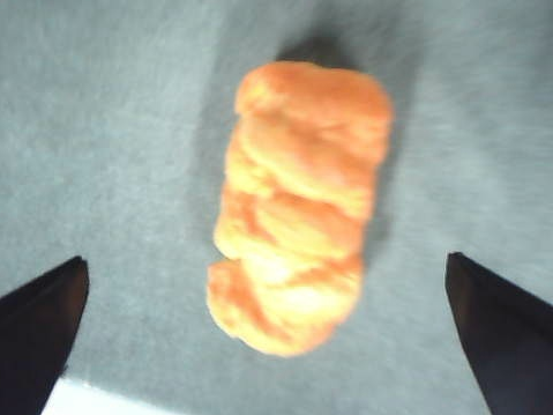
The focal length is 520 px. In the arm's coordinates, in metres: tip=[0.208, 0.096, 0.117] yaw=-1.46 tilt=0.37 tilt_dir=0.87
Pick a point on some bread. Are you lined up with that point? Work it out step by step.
Bread: pixel (298, 206)
Going straight down, the gripper lands at: (315, 212)
Offset right in the image ≈ -0.006 m
Offset up in the image ≈ 0.002 m
Image right, in the arm's axes = (cos(yaw), sin(yaw)) = (cos(-1.46), sin(-1.46)) = (0.111, -0.994)
Image up, in the arm's axes = (-sin(yaw), cos(yaw)) = (0.994, 0.111)
Move = offset right * image right + offset up * image up = -0.006 * (0.111, -0.994) + 0.002 * (0.994, 0.111) = (0.001, 0.006) m
Target = tip + move = (0.208, 0.096) + (0.001, 0.006) = (0.209, 0.102) m
Length of the move = sqrt(0.001^2 + 0.006^2) = 0.006 m
Lined up (within 0.02 m)? 0.006 < 0.02, so yes
